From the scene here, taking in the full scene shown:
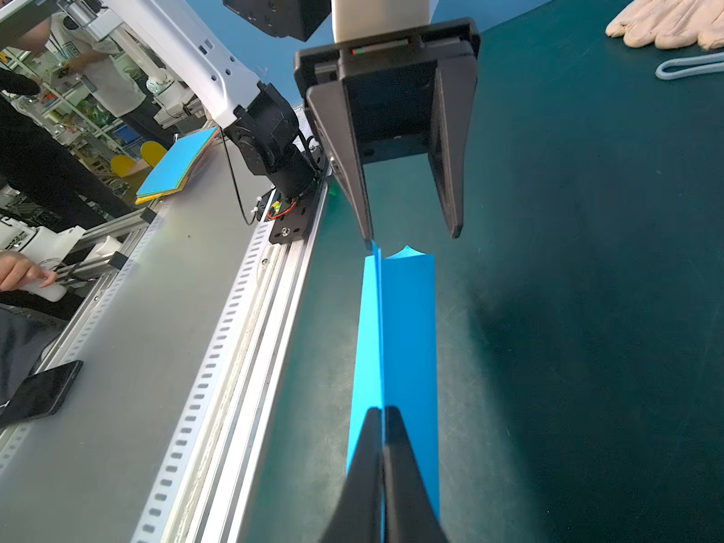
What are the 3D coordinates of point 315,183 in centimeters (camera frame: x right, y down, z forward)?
(-7.6, -13.9, 50.4)

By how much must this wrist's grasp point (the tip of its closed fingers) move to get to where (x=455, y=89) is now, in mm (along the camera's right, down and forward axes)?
(44, -133, 53)

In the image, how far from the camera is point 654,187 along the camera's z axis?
0.861 ft

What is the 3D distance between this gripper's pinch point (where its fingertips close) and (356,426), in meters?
0.008

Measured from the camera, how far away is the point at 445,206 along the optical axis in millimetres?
158

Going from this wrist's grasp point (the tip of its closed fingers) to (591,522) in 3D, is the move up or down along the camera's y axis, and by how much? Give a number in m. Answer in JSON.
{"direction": "down", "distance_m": 0.091}

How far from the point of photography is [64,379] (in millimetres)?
535

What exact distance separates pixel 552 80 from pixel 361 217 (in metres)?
0.416

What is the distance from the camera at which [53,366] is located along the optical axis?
0.605 meters

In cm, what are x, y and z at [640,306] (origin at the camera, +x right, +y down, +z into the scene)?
(20.9, 2.4, 22.3)

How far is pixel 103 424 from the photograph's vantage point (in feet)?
1.447

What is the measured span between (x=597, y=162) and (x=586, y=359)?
0.199m

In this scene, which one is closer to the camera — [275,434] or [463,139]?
[463,139]

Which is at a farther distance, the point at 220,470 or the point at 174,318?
the point at 174,318

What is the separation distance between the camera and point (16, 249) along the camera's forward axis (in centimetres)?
81.4

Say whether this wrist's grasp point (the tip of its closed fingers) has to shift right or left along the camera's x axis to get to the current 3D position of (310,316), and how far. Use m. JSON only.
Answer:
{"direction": "left", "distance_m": 0.066}

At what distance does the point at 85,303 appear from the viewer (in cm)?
70.4

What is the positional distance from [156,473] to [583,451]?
0.413 metres

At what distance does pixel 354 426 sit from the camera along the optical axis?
4.13 inches

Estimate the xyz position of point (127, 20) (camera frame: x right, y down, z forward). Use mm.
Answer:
(-259, -258, 333)

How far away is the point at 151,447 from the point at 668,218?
573mm

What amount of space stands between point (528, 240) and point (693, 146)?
0.163m

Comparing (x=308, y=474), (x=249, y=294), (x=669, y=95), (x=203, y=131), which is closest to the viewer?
(x=308, y=474)

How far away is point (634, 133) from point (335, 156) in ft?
1.102

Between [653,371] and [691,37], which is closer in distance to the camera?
[653,371]

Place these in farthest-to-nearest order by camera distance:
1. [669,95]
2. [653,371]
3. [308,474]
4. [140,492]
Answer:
[140,492]
[669,95]
[308,474]
[653,371]

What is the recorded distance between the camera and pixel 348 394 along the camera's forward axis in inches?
11.70
